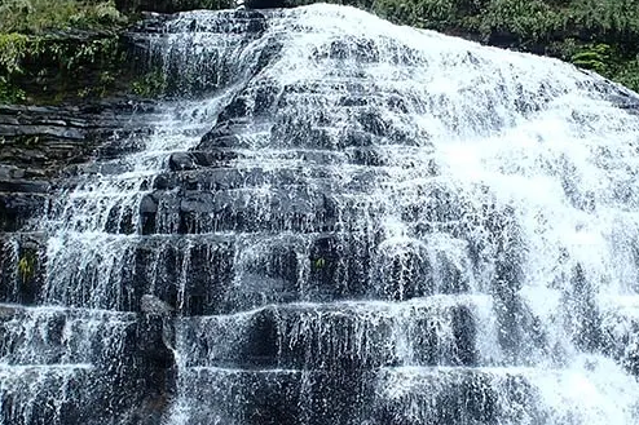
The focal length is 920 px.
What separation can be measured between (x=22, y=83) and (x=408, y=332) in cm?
924

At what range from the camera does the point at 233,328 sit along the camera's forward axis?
11.0m

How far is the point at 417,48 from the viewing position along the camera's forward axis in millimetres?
18274

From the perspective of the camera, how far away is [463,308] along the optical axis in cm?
1115

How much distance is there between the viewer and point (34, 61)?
16.7 metres

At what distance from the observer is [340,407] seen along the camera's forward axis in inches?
402

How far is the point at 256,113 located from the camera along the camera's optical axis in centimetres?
1520

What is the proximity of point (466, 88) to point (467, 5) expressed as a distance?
8.58m

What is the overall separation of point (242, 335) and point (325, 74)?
7046 mm

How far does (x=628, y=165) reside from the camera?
14.7 metres

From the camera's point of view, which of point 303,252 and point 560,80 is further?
point 560,80

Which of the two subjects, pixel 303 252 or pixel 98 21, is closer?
pixel 303 252

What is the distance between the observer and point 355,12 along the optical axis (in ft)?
68.5

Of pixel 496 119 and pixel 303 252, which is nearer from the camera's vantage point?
pixel 303 252

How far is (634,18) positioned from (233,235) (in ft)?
51.9

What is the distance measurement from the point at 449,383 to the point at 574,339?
7.40ft

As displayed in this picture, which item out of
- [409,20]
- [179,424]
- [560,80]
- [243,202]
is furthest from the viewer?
[409,20]

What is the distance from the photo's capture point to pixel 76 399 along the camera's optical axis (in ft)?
35.3

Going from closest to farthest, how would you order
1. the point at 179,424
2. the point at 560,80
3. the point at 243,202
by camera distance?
the point at 179,424
the point at 243,202
the point at 560,80

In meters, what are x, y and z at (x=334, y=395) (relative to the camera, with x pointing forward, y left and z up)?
(10.25, -0.17, -2.04)

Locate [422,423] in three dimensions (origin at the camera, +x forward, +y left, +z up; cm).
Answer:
(998, -112, -229)

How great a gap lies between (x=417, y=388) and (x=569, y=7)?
16.8 metres

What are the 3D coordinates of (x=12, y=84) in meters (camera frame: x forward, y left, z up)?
(16.44, 5.29, 2.22)
